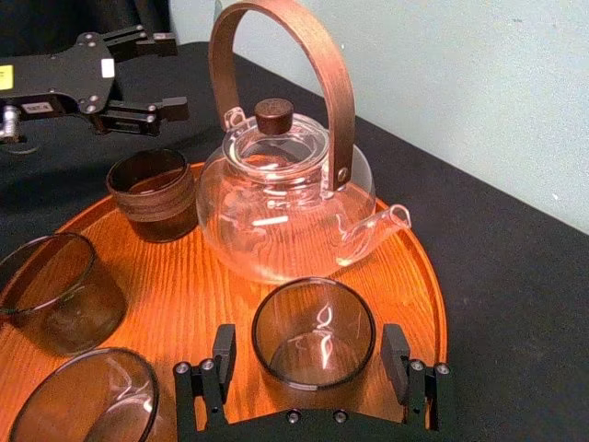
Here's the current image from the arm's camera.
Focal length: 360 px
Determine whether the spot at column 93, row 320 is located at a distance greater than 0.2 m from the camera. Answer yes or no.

Yes.

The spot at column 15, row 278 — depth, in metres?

Close to 0.250 m.

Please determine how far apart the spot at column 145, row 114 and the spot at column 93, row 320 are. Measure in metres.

My estimate is 0.157 m.

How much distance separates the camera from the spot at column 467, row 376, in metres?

It's 0.228 m away.

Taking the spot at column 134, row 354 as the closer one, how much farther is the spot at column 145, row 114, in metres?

That's about 0.094 m.

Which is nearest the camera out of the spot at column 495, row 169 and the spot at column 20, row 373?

The spot at column 20, row 373, I think.

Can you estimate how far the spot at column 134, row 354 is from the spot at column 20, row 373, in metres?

About 0.122 m, straight-line.

